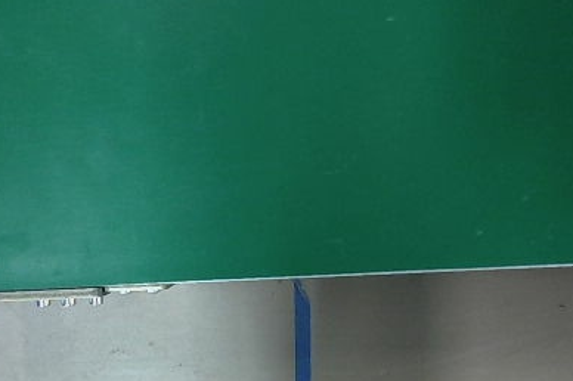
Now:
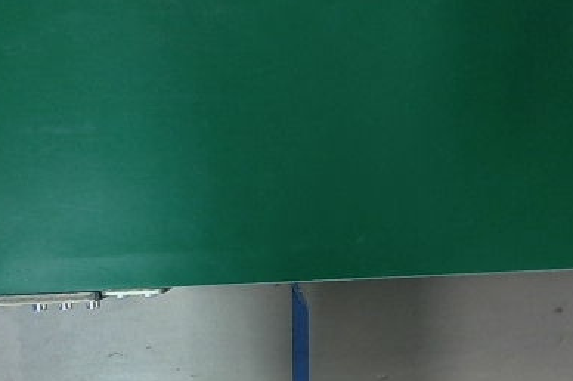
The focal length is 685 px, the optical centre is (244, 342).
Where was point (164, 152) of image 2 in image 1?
[166, 149]
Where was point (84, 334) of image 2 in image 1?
[87, 331]
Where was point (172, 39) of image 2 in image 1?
[173, 35]
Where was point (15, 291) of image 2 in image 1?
[17, 287]
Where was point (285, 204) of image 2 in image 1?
[287, 200]
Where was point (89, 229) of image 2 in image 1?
[91, 225]
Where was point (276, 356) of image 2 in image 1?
[278, 353]
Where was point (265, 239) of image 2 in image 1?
[266, 236]
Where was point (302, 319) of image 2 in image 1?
[303, 316]
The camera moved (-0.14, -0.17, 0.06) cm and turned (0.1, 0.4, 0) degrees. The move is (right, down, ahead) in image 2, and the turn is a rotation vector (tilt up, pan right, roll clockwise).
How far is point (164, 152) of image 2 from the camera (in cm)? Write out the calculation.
In image 1: (166, 149)
Lens distortion: small
Without the rotation = (166, 149) rotated by (-0.1, -0.4, 0) degrees = (161, 150)
Shift in x = 161 - 164 = -3 px, too small to triangulate
Estimated depth ≈ 34.5 cm
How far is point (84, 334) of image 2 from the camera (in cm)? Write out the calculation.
In image 1: (87, 331)
Lens distortion: small
Without the rotation = (87, 331) rotated by (-0.1, -0.4, 0) degrees = (82, 332)
Shift in x = 82 - 84 = -2 px, too small to triangulate
Estimated depth ≈ 43.1 cm
